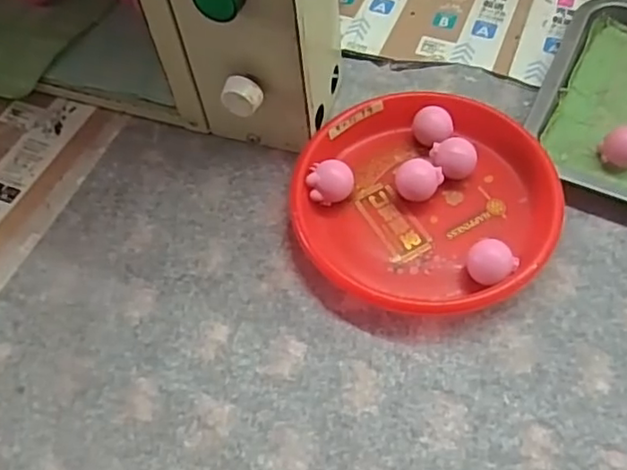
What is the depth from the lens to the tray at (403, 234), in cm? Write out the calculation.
Edges: (288, 203), (565, 203)
Physical span across the line of sight ~ 19.0 cm
Apparent span = 565 - 288 = 277 px
Focal length ~ 610 px
Depth = focal length * physical span / apparent span = 610 * 19.0 / 277 = 41.8 cm
